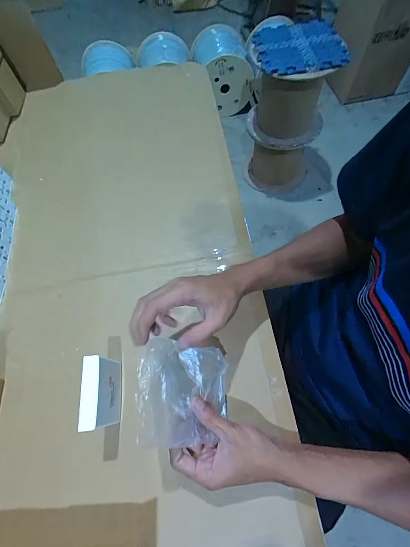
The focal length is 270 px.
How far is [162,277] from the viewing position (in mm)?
497

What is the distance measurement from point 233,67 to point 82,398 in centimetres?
183.4

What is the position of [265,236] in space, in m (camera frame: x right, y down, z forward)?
(0.310, -0.193, 1.396)

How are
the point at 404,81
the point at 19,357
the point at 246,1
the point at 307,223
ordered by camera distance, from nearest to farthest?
the point at 19,357 < the point at 307,223 < the point at 404,81 < the point at 246,1

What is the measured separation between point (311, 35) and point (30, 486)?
1.505 metres

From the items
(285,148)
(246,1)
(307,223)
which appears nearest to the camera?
(285,148)

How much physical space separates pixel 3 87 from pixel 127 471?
866 millimetres

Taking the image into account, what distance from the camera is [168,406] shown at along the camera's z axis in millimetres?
316

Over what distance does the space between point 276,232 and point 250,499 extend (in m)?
1.202

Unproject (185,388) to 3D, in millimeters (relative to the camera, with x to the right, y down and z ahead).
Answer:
(-25, 145, 341)

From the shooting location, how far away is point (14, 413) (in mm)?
402

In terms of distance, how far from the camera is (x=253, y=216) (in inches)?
55.73

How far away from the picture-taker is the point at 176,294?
315 mm

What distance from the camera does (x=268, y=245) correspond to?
4.545 ft

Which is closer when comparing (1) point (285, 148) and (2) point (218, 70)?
(1) point (285, 148)

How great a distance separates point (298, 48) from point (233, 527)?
1.366 m

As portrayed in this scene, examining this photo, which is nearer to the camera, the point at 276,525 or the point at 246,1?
the point at 276,525

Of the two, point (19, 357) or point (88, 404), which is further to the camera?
point (19, 357)

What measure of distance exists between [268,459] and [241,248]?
324 millimetres

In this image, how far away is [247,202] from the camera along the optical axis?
1450mm

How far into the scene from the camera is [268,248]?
1.381 metres

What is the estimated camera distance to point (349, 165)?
39.3 centimetres

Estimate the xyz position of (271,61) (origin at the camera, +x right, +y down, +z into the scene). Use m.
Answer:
(0.243, -0.772, 0.984)
